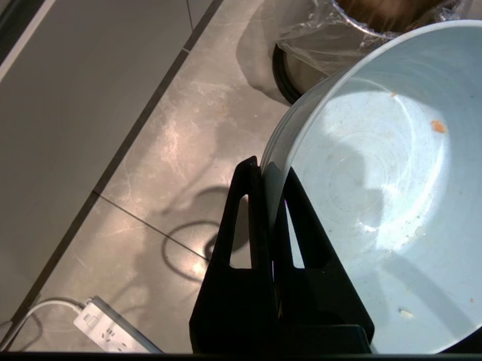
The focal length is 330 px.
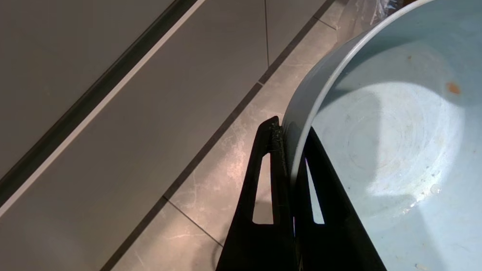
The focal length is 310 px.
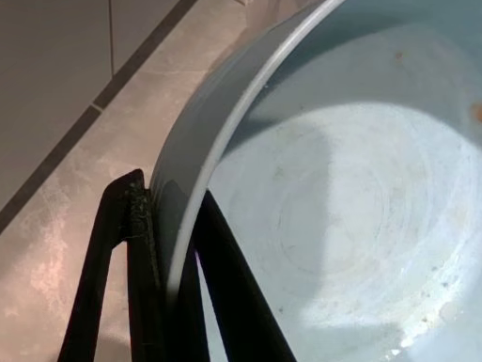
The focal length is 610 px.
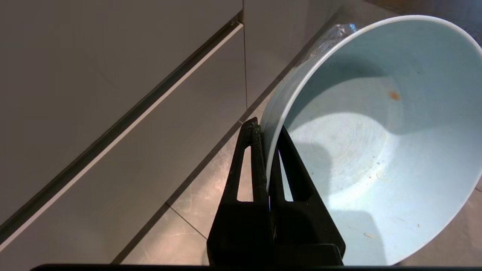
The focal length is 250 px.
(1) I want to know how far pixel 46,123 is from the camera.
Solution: 267 mm
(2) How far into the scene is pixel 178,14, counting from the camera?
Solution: 334 mm
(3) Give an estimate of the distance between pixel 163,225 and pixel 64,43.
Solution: 593 mm
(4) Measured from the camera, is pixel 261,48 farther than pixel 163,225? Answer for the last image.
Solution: no
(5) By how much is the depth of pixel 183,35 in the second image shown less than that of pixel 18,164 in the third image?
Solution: 206 mm
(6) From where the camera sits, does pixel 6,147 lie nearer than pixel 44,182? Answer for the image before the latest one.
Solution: yes
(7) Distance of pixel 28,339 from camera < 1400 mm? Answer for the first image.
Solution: yes
